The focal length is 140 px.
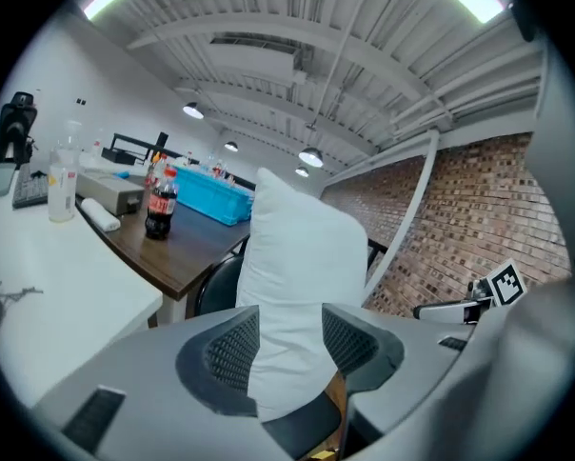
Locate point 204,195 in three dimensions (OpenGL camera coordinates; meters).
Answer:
(-0.366, 0.152, -0.575)

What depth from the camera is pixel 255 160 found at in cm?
486.8

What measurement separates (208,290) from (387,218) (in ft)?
7.41

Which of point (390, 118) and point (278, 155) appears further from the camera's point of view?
point (278, 155)

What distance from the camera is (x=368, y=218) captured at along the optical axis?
229.3cm

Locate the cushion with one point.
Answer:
[302, 274]

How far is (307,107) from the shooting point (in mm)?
2534

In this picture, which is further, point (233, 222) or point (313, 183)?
point (313, 183)

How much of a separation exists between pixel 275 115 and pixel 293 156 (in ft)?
5.52

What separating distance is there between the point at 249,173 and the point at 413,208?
5002mm

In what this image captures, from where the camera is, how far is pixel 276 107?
257.1 centimetres

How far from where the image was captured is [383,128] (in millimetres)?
2024

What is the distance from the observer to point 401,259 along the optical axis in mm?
1332

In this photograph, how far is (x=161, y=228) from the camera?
0.27 m

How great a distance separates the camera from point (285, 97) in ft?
8.07

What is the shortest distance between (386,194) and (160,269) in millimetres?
2650

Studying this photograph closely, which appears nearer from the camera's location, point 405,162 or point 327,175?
point 405,162

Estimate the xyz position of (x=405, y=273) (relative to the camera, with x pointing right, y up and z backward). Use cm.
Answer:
(122.8, -45.9, -121.6)
